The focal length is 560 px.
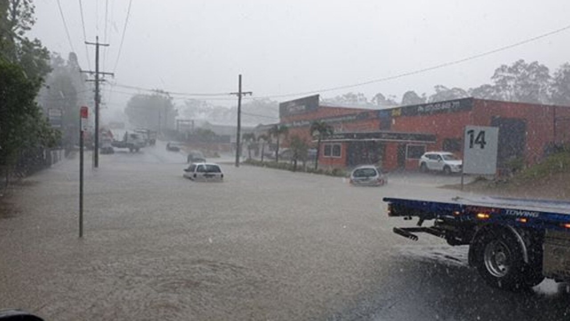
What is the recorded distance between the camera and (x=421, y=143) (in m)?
47.2

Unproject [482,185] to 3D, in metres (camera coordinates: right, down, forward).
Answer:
(10.50, 1.32, 29.62)

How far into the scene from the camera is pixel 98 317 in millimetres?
6293

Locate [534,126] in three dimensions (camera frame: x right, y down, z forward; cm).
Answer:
(2117, -289, 4725)

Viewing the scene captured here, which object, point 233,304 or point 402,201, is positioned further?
point 402,201

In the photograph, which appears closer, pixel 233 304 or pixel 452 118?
pixel 233 304

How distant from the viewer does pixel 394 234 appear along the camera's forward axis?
1303 cm

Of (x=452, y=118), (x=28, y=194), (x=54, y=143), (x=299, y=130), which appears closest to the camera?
(x=28, y=194)

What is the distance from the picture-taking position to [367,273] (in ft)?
28.9

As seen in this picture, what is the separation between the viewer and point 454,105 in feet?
149

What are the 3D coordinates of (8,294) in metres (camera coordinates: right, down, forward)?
(-3.56, 1.72, 7.15)

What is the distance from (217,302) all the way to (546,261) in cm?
415

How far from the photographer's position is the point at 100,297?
7.07m

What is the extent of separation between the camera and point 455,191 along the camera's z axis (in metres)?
27.2

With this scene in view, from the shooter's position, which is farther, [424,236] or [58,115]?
[58,115]

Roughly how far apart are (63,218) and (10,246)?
14.2 feet

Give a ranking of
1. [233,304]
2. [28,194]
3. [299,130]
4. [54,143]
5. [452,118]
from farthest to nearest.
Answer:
[299,130]
[452,118]
[54,143]
[28,194]
[233,304]

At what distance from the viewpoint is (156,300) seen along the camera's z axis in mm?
6980

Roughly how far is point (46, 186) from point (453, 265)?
2125 centimetres

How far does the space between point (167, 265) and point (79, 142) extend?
14.2 ft

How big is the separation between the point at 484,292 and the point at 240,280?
3.41 meters

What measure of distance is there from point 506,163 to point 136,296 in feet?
105

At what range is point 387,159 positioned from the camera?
46781 mm
